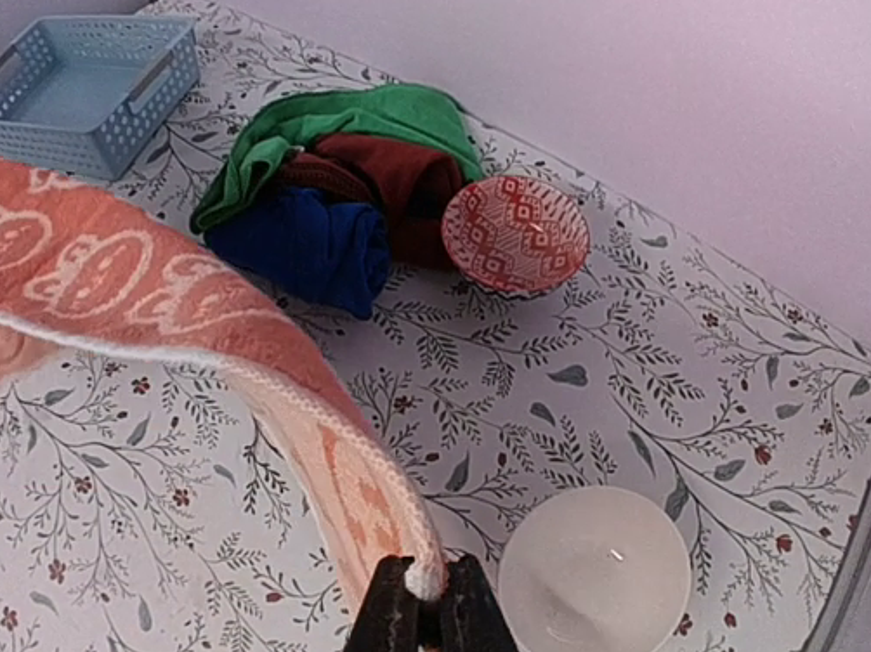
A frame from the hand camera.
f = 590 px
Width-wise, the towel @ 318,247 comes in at 8.1 cm.
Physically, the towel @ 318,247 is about 13.1 cm in length.
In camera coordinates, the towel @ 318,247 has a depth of 42.6 cm.
